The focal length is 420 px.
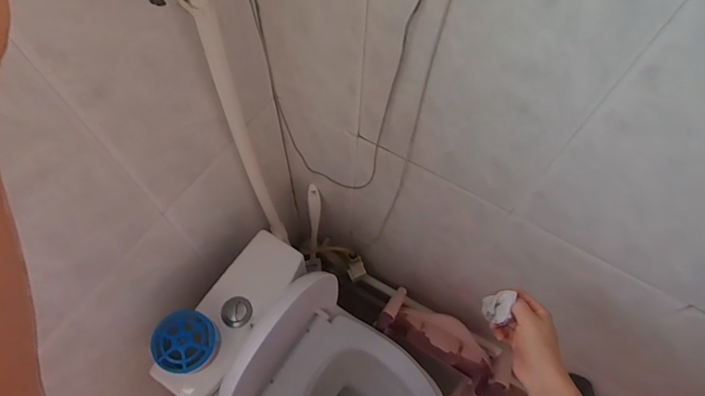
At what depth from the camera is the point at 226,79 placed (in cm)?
60.6

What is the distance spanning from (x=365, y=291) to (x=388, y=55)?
41.95 inches

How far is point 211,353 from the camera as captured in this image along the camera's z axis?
739 mm

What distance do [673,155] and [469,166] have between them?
0.267 m

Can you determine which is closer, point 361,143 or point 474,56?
point 474,56

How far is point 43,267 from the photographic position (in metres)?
0.533

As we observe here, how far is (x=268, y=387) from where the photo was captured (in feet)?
3.329

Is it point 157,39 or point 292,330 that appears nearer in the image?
point 157,39

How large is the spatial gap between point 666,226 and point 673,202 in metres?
0.047

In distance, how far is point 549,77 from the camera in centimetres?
47.0

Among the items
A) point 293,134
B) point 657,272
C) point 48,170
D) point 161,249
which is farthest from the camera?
point 293,134

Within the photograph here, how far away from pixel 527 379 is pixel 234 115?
1.827 ft

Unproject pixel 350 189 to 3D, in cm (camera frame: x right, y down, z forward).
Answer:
(-0.5, -2.0, 94.9)

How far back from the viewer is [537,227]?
2.327 feet

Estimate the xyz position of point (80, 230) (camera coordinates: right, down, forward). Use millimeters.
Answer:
(-361, 43, 558)

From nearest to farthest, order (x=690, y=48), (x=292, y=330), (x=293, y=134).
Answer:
(x=690, y=48) → (x=293, y=134) → (x=292, y=330)

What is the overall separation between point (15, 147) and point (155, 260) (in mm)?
365

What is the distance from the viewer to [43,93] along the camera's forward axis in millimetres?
423

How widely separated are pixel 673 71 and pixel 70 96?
610mm

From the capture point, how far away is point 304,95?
760mm

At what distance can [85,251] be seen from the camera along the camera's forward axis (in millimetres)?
588

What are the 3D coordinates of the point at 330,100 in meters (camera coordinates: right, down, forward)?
(-0.039, -0.171, 0.735)

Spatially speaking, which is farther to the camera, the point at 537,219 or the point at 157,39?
the point at 537,219
